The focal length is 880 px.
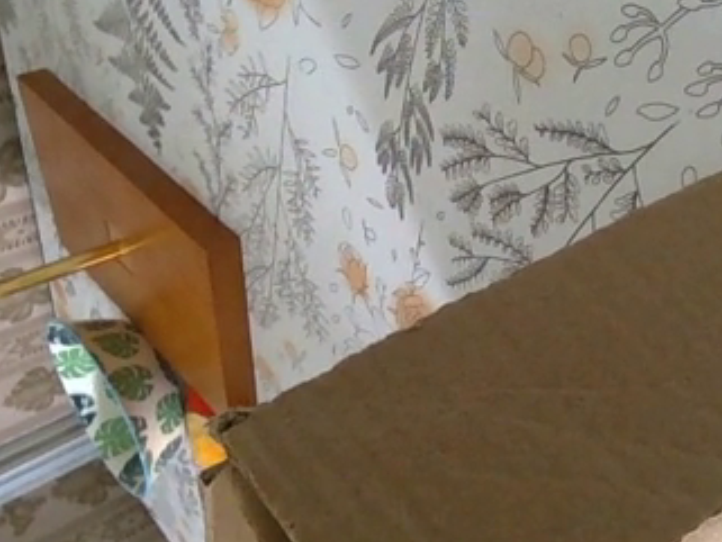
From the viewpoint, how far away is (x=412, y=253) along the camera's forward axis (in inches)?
12.02

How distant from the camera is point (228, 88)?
14.56 inches

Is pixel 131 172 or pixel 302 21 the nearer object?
pixel 302 21

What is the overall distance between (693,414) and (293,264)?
0.29 metres

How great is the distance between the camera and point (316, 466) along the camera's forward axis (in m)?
0.09

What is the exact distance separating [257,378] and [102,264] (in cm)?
13.9

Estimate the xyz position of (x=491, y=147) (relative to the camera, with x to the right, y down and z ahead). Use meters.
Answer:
(0.037, -0.035, 0.251)

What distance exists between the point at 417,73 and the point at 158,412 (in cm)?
31.8

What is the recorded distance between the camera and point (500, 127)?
0.24 m

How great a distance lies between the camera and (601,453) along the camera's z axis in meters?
0.10

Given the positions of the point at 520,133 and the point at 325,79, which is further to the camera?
the point at 325,79

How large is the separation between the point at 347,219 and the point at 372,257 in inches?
0.68

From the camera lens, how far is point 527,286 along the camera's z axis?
0.370 ft

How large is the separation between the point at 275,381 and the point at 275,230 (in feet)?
0.32

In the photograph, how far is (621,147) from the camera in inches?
8.34

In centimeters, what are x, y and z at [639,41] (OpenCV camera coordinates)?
(6.3, -5.2, 19.7)

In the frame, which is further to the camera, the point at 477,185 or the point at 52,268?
the point at 52,268

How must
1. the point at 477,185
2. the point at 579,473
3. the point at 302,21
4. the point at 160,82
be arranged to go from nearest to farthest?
the point at 579,473 < the point at 477,185 < the point at 302,21 < the point at 160,82

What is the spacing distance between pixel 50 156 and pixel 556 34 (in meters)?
0.40

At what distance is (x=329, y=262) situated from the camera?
1.166ft

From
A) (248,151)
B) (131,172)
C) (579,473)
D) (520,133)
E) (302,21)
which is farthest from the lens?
(131,172)

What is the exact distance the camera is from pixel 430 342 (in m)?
0.10

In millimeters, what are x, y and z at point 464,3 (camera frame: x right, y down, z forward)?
(28, -71, 240)
